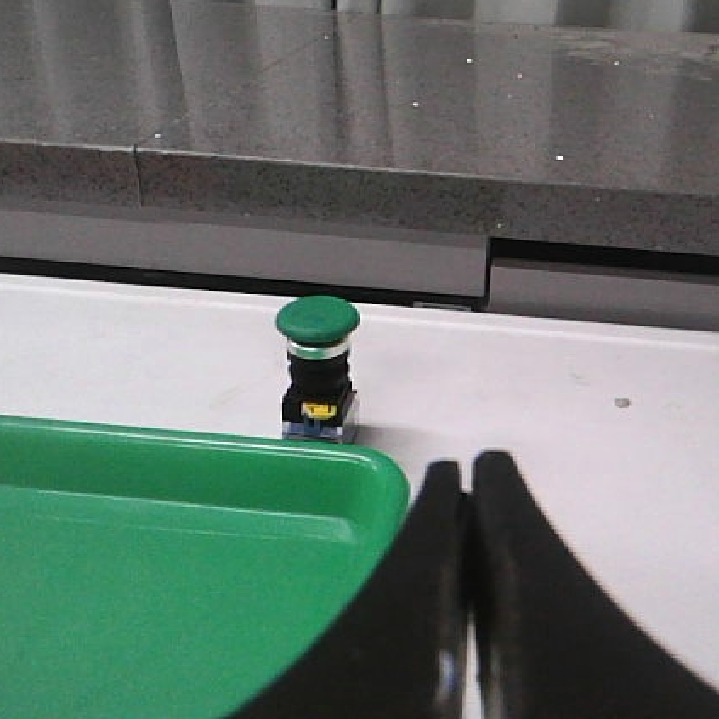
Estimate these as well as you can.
If the robot picked up the green button, which way would it have to carry it in the image to reach the green tray at (118,570), down or up? down
Keeping the green button still, would the gripper need to go left to be in line with it? (yes/no) yes
With the gripper camera fixed, should the green tray at (118,570) be shifted right or left to centre it horizontally? right
Would the fingertips stop short of the green button with the gripper advancing 20 centimetres? (yes/no) yes
